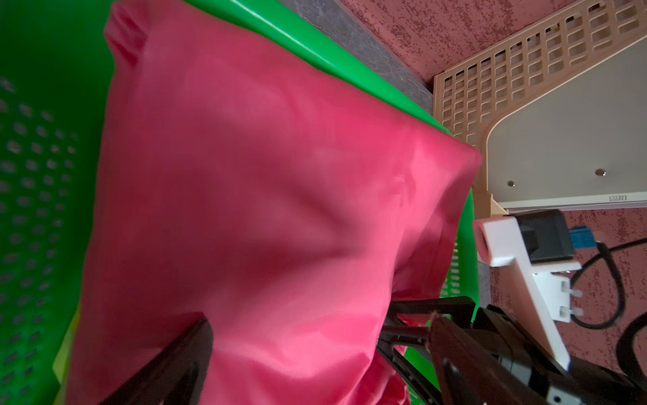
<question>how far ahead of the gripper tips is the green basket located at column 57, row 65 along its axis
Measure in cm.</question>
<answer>4.7 cm</answer>
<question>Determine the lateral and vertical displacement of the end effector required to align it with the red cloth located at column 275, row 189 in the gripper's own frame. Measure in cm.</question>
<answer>left: 2.2 cm / up: 4.4 cm</answer>
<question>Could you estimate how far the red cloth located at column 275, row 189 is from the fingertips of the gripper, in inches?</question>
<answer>2.4 in</answer>
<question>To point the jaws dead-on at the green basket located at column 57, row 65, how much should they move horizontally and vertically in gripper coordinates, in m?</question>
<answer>left: 0.111 m / up: 0.093 m</answer>
